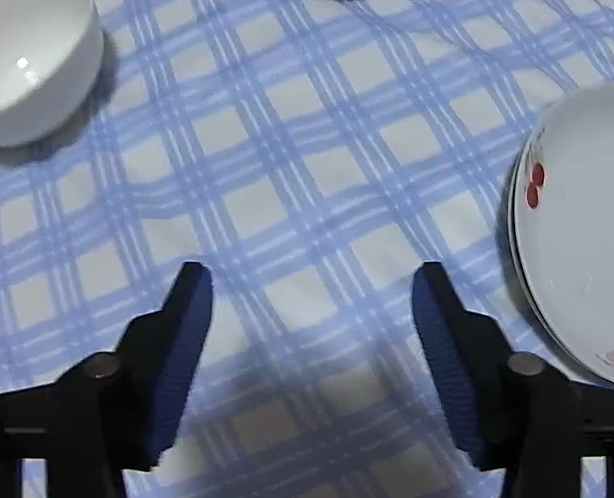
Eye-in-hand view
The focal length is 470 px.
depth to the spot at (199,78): 28.9 cm
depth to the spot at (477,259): 24.8 cm
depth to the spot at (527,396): 6.8 cm
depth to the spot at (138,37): 30.8 cm
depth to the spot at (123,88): 29.5 cm
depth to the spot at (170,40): 30.2 cm
